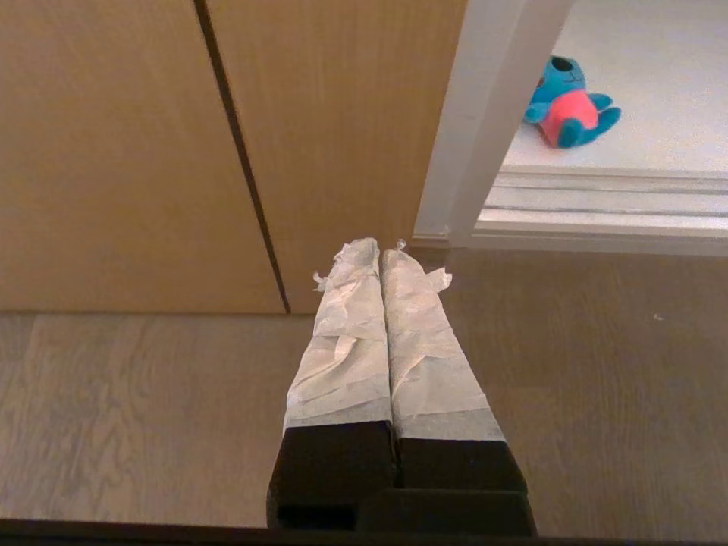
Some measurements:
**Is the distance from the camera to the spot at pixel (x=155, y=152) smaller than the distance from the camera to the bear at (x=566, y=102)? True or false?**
true

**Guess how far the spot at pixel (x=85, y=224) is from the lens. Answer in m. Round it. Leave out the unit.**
0.48

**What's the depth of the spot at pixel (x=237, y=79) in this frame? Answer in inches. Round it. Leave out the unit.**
13

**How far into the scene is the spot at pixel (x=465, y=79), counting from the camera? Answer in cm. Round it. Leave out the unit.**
48

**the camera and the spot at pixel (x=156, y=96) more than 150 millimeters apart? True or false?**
true

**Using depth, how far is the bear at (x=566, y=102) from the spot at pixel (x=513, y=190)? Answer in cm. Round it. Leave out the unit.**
14

